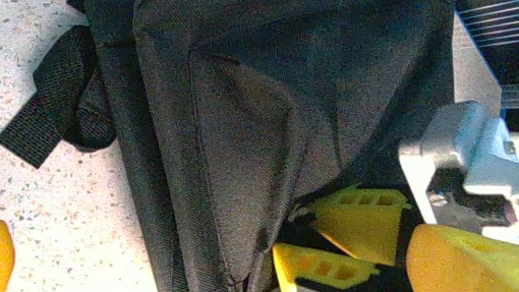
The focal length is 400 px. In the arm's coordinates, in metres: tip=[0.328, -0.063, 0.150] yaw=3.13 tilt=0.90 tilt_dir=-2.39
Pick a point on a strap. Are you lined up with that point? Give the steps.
Strap: at (56, 105)
Going straight down, the gripper lands at: (21, 187)
Error right in the image ≈ 0.010 m
Error up in the image ≈ 0.041 m
Image right, in the arm's axes = (cos(yaw), sin(yaw)) = (cos(3.13), sin(3.13)) = (-1.000, 0.012)
Image up, in the arm's axes = (-sin(yaw), cos(yaw)) = (-0.012, -1.000)
Move = error right × image right + error up × image up = 0.010 × (-1.000, 0.012) + 0.041 × (-0.012, -1.000) = (-0.010, -0.041) m
Target = tip + move = (0.328, -0.063) + (-0.010, -0.041) = (0.318, -0.104) m
Distance to move = √((-0.010)² + (-0.041)²) = 0.042 m
Lined up (within 0.02 m)? 0.042 ≥ 0.02, so no
